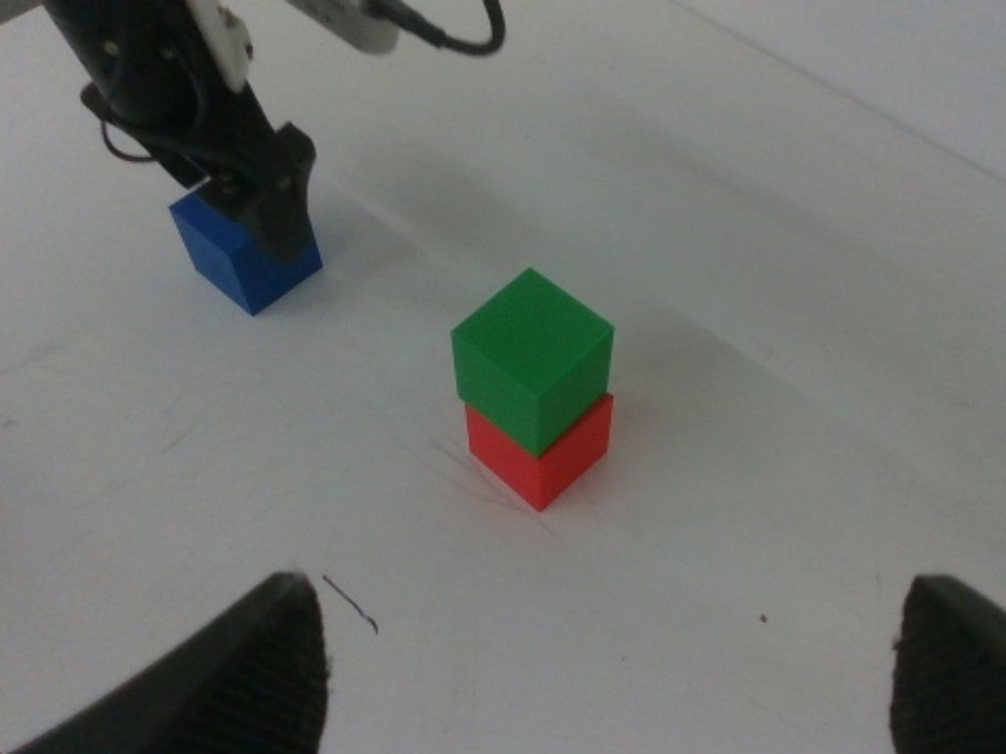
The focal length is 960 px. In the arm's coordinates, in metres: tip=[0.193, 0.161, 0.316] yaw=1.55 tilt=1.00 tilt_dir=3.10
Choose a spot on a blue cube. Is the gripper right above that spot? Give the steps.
Blue cube: pixel (249, 251)
Spot straight below the gripper: below the image
Gap right in the image ~ -0.164 m
Gap up in the image ~ 0.308 m
Image right, in the arm's axes = (cos(yaw), sin(yaw)) = (cos(1.55), sin(1.55)) = (0.021, 1.000)
Image up, in the arm's axes = (-sin(yaw), cos(yaw)) = (-1.000, 0.021)
Move = gap right * image right + gap up * image up = -0.164 * (0.021, 1.000) + 0.308 * (-1.000, 0.021) = (-0.311, -0.158) m
Goal = tip + move = (0.193, 0.161) + (-0.311, -0.158) = (-0.118, 0.003) m
Length of the move = sqrt((-0.311)**2 + (-0.158)**2) = 0.349 m
Lined up (within 0.02 m)? 0.349 >= 0.02, so no
